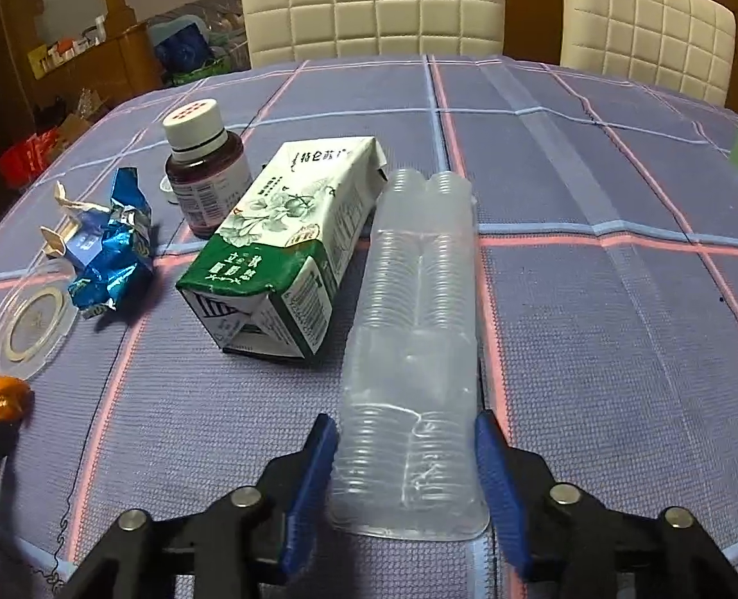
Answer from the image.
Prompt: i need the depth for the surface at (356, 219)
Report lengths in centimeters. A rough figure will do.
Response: About 17cm

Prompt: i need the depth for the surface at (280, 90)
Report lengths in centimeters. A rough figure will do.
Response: About 37cm

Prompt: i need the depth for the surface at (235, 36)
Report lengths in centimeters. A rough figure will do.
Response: About 294cm

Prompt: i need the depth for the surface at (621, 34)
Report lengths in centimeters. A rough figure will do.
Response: About 45cm

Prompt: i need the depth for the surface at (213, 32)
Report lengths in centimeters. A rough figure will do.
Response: About 234cm

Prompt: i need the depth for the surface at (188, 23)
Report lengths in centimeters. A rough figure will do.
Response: About 199cm

